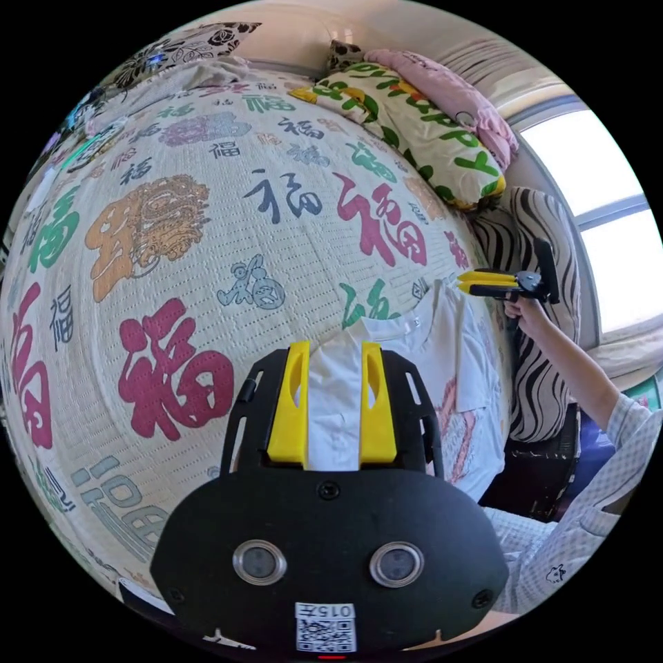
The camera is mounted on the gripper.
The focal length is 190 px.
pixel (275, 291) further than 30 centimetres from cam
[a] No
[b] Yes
[a]
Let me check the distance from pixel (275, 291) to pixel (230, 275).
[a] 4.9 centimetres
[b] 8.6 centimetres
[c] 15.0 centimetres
[a]
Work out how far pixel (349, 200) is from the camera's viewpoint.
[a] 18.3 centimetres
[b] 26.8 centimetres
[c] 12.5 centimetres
[b]
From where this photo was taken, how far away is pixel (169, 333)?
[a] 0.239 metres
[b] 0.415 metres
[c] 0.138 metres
[c]
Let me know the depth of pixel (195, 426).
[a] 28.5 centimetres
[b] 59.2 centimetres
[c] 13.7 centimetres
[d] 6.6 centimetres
[c]
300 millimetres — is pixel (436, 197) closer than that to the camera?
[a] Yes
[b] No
[b]
